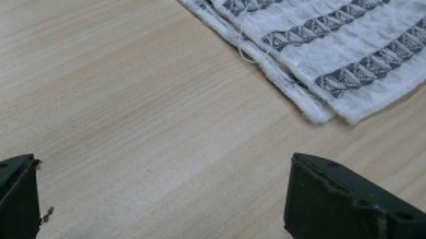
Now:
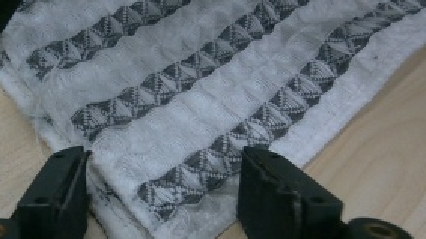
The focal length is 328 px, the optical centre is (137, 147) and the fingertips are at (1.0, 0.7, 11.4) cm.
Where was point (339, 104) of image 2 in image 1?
out of view
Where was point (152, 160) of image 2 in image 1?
[322, 65]
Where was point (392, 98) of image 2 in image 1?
out of view
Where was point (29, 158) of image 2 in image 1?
[233, 59]
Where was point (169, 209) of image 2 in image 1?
[337, 92]
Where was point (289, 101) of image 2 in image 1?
[410, 41]
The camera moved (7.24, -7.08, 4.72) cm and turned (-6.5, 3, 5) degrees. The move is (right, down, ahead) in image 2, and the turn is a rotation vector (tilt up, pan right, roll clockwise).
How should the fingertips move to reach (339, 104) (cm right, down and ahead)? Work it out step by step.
In image 1: out of view, so can't triangulate
Estimated depth ≈ 12.5 cm
Right of the camera = (x - centre x) * depth / focal length = (339 - 137) * 12.5 / 328 = 7.7 cm
Down from the camera = (y - centre y) * depth / focal length = (104 - 147) * 12.5 / 328 = -1.6 cm
Offset = (right, down, depth) - fingertips = (7.7, -1.6, 12.5) - (1.0, 0.7, 11.4) = (6.7, -2.3, 1.1) cm
Between the fingers? no
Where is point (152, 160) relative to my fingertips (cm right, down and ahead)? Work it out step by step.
In image 1: (322, 65)
Lens distortion: small
With the camera's turn undone = (322, 65) rotated by (6.5, -3, -5) degrees = (297, 12)
Parallax in y = 12 - 160 = -148 px
Pixels from centre = 12 - 147 = -135 px
Depth = (focal length * move down - pixels from centre * move ahead) / parallax = (328 * (-7.08) - (-135) * 4.72) / (-148) = (-2322.24 - (-637.2)) / (-148) = -1685.04 / (-148) = 11.4 cm
Right of the camera = (x - centre x) * depth / focal length = (152 - 137) * 11.4 / 328 = 0.5 cm
Down from the camera = (y - centre y) * depth / focal length = (160 - 147) * 11.4 / 328 = 0.5 cm
Offset = (right, down, depth) - fingertips = (0.5, 0.5, 11.4) - (1.0, 0.7, 11.4) = (-0.5, -0.2, 0.0) cm
Between the fingers? yes
